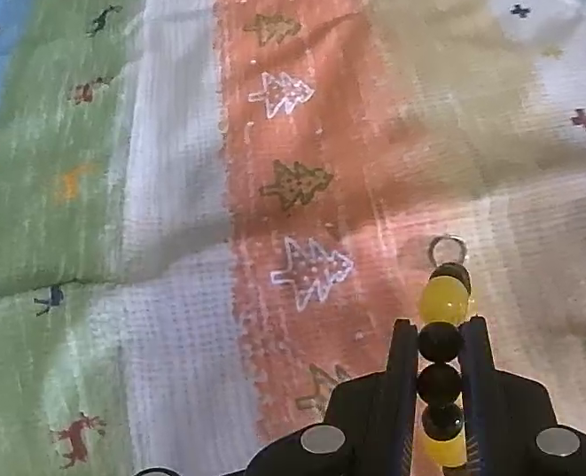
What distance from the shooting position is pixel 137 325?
27.6 cm

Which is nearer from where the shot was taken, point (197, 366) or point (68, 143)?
point (197, 366)

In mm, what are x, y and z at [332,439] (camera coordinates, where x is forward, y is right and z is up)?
(81, 5, -31)

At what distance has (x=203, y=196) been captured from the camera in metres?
0.318

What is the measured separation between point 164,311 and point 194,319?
0.017 m

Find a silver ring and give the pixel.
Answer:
(447, 251)

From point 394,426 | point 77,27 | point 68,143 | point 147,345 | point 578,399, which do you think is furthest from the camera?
point 77,27

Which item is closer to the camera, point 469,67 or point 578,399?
point 578,399

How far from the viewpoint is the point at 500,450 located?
75 mm

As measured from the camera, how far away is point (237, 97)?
1.147ft

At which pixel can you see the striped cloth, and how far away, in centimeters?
(92,118), 35.6 centimeters

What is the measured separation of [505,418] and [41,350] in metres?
0.263

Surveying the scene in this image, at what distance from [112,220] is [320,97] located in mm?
152

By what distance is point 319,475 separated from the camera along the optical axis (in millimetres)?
75

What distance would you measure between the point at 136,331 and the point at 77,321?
0.034 meters

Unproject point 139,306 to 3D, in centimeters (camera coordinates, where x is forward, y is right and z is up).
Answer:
(27.7, -8.2, -3.5)

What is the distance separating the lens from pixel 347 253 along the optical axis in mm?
283

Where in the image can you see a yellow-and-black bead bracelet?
[442, 379]

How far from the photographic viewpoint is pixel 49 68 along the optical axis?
390 mm

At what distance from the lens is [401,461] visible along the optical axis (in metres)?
0.078
